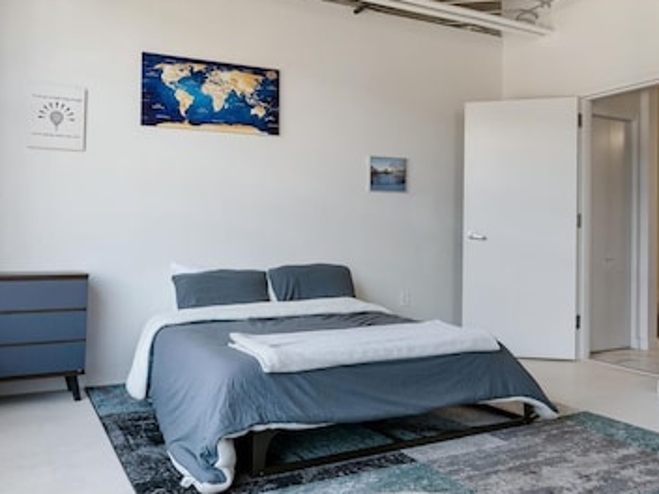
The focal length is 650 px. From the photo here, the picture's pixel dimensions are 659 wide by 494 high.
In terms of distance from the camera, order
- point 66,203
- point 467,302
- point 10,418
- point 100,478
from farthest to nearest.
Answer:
point 467,302 > point 66,203 > point 10,418 > point 100,478

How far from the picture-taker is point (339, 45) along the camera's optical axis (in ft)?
17.5

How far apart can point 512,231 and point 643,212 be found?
1398 millimetres

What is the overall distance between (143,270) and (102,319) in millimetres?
417

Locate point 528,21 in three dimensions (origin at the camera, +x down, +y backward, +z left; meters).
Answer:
(-2.04, -5.70, -1.80)

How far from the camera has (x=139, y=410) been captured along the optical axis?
3.93m

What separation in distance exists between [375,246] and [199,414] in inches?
115

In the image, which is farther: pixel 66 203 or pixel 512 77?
pixel 512 77

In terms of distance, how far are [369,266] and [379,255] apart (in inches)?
5.2

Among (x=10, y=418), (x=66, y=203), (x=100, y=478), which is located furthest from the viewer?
(x=66, y=203)

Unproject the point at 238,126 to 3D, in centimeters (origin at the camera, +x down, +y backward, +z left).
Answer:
(-91, -497, 67)

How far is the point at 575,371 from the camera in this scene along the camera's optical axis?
4.89 metres

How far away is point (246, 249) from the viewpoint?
5.02m

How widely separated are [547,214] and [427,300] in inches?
50.6

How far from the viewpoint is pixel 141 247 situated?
469cm

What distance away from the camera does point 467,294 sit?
5.65 metres

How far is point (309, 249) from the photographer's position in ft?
17.2

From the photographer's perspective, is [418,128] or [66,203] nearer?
[66,203]

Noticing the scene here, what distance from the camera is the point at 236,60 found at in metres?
4.95

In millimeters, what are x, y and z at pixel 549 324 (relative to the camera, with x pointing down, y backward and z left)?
(650, -5366, -1851)

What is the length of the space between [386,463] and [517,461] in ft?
1.93

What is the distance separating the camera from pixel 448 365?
10.8ft

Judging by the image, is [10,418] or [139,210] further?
[139,210]
